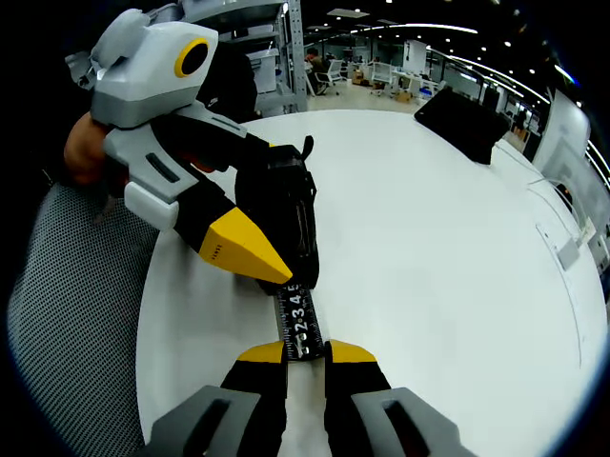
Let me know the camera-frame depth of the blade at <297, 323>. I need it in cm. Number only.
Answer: 11.2
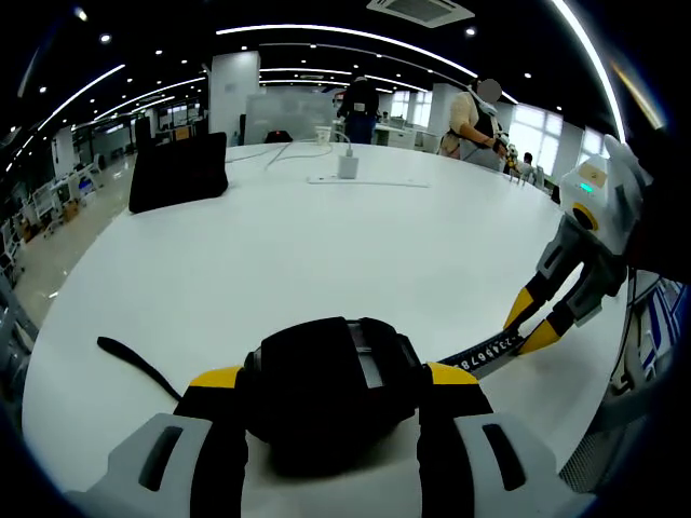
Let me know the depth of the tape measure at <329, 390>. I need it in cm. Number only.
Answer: 6.7
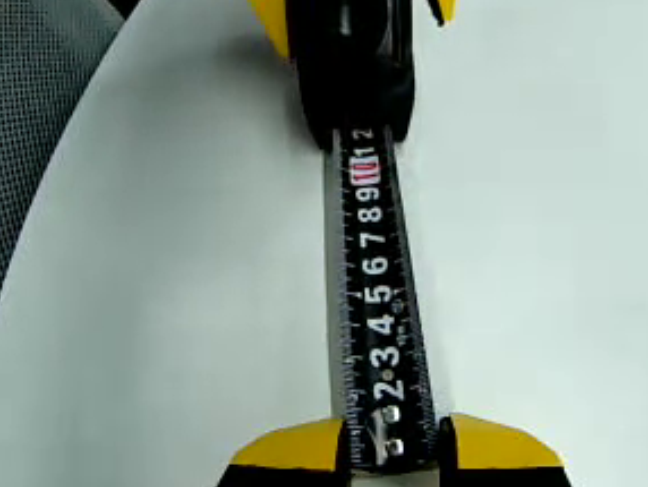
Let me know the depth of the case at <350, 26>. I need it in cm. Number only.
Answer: 15.7
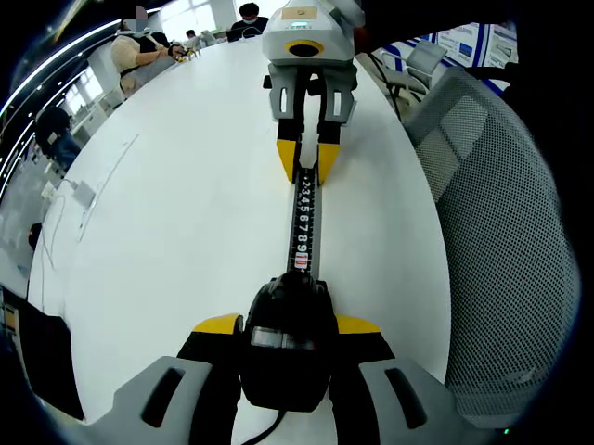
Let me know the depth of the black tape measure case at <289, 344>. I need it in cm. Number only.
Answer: 7.2
